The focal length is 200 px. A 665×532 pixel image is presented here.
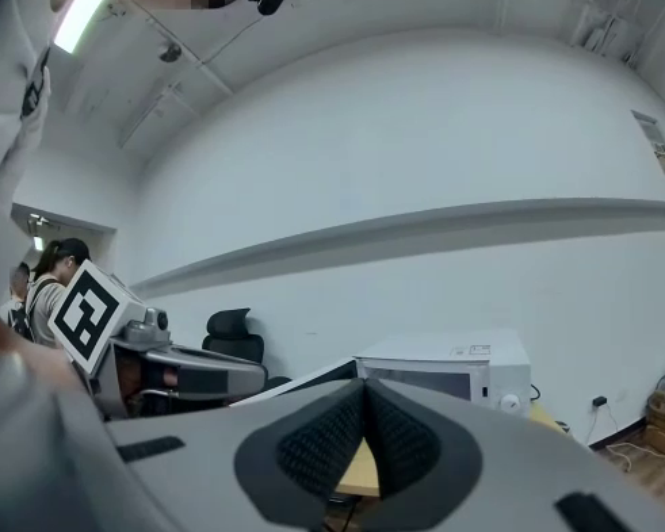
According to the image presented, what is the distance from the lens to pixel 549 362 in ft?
1.987

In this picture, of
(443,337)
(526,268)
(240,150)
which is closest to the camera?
(443,337)

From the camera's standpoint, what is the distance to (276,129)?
124.4 cm

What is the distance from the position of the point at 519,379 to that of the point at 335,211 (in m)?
0.940

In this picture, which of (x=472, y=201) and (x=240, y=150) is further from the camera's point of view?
(x=240, y=150)

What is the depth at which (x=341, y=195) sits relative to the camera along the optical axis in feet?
3.243

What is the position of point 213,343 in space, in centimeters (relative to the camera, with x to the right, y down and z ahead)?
(-78.1, 48.1, 120.3)

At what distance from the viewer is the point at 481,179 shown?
74.6 cm

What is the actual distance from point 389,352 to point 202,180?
1799 millimetres

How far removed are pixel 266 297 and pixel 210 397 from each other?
3.881 ft

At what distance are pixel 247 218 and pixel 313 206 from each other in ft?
1.489

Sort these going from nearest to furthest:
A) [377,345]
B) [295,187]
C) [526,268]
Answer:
[377,345]
[526,268]
[295,187]

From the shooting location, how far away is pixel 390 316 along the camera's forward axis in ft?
3.176

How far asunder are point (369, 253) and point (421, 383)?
2.207 feet

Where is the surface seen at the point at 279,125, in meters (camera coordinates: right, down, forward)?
(-0.377, -0.944, 1.243)

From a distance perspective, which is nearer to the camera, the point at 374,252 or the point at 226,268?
the point at 374,252

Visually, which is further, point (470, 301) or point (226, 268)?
point (226, 268)

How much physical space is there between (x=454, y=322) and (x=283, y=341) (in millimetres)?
962

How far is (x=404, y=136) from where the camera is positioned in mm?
916

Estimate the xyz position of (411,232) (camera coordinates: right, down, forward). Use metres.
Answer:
(0.400, -0.179, 0.994)

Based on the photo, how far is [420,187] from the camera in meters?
0.849

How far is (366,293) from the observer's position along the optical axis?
1036 mm

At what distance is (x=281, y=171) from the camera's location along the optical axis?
1.165 metres
